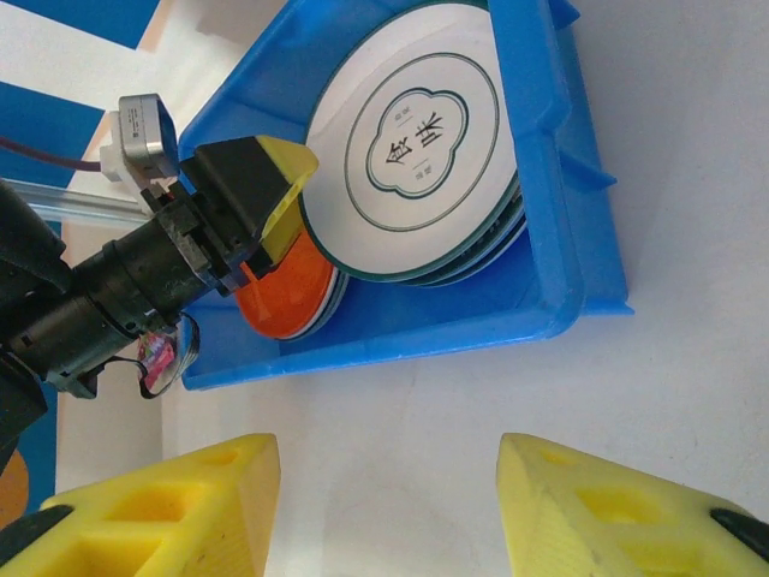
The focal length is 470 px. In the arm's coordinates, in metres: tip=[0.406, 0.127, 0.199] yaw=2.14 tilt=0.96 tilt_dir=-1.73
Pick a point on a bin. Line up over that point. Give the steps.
Bin: pixel (481, 326)
Where the gripper would land: (676, 392)
Offset right in the image: about -0.039 m
Offset up in the image: about 0.028 m
Image right, in the arm's axes = (cos(yaw), sin(yaw)) = (cos(2.14), sin(2.14)) = (-0.539, 0.842)
Image up, in the arm's axes = (-sin(yaw), cos(yaw)) = (-0.842, -0.539)
Move = offset right * image right + offset up * image up = -0.039 * (-0.539, 0.842) + 0.028 * (-0.842, -0.539) = (-0.003, -0.048) m
Goal = tip + move = (0.406, 0.127) + (-0.003, -0.048) = (0.403, 0.079) m
Length of the move = sqrt((-0.003)^2 + (-0.048)^2) = 0.048 m
Lined up already (within 0.02 m)? 0.048 >= 0.02, so no
